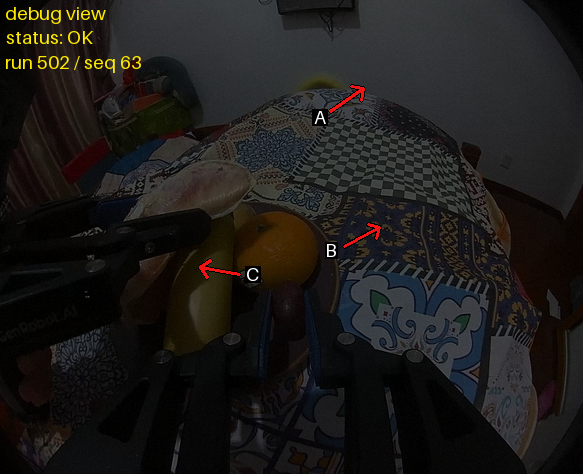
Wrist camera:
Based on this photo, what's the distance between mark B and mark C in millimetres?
170 mm
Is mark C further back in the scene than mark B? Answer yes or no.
no
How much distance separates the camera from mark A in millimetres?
972 mm
